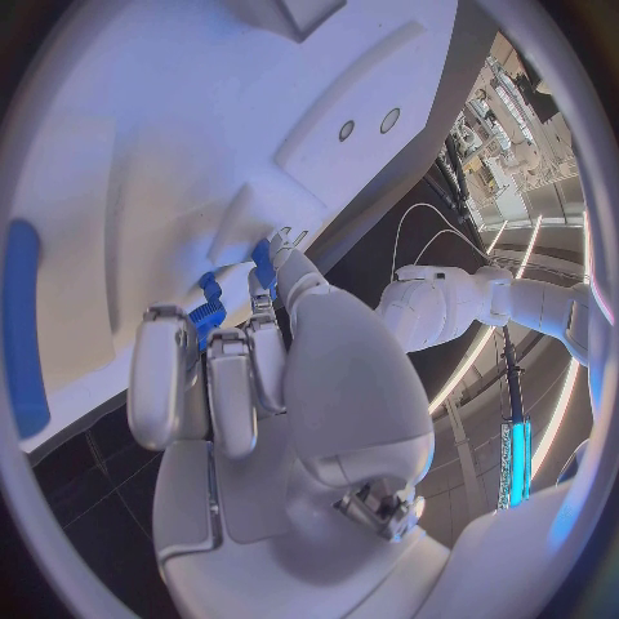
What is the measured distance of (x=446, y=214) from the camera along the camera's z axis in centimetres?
51.2

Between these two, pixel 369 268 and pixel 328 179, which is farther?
pixel 369 268

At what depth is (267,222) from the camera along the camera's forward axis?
4.70 inches

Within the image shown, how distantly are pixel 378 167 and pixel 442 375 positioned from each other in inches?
50.50

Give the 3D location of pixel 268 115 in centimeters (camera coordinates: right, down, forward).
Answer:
(-1.5, -6.9, 5.8)

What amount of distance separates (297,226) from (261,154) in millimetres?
83

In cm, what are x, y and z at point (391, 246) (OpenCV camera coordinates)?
(32.8, -18.7, 58.9)

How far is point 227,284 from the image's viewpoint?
0.538ft

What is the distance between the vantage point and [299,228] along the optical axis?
0.16 metres

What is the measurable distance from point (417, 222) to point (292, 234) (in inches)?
26.10

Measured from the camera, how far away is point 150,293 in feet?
0.28

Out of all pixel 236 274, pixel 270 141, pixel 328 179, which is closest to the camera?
pixel 270 141

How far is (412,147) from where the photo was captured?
183 millimetres

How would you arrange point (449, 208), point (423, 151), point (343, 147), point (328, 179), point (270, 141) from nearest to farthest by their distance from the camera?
point (270, 141) < point (343, 147) < point (328, 179) < point (423, 151) < point (449, 208)

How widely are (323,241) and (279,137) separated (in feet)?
0.72

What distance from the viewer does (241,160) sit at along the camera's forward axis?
6.9 centimetres

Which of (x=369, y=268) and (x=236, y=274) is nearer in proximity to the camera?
(x=236, y=274)

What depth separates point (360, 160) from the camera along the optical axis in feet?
0.43

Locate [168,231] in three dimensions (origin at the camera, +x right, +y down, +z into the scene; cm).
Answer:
(-6.7, -3.1, 6.7)

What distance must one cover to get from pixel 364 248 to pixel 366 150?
52.1 centimetres

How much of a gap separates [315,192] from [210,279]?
100 mm

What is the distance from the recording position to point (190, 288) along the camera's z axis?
119mm
